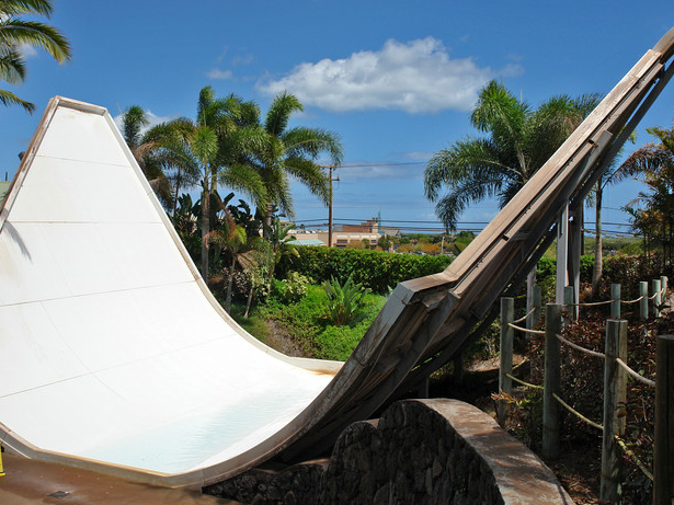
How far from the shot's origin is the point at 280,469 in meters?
6.53

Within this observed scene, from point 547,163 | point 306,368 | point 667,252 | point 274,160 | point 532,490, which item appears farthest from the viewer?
point 274,160

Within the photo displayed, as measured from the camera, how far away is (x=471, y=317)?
652cm

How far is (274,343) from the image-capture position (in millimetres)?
16181

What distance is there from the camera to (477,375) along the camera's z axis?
31.8ft

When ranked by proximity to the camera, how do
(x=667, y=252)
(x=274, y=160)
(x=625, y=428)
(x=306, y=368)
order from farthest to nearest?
(x=274, y=160) > (x=667, y=252) > (x=306, y=368) > (x=625, y=428)

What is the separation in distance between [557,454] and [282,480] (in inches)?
123

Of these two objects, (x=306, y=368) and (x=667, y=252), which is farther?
(x=667, y=252)

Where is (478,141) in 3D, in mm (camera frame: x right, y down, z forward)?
(3363, -2646, 15090)

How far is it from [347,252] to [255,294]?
9.95ft

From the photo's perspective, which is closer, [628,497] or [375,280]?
[628,497]

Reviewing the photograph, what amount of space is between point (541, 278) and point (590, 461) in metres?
10.3

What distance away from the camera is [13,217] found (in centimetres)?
959

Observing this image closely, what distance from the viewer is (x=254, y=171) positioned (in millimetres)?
16372

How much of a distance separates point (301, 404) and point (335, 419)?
2767mm

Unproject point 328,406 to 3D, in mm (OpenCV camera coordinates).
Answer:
(-85, 1434, 5865)

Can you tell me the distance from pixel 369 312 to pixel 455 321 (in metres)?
11.0

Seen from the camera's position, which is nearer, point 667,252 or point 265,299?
point 667,252

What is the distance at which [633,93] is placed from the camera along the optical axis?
6600 mm

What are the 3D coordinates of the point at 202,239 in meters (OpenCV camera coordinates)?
(-3.82, -0.38, 17.63)

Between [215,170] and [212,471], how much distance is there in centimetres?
1099

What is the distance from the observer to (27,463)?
7.04 meters

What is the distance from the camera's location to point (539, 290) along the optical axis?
252 inches
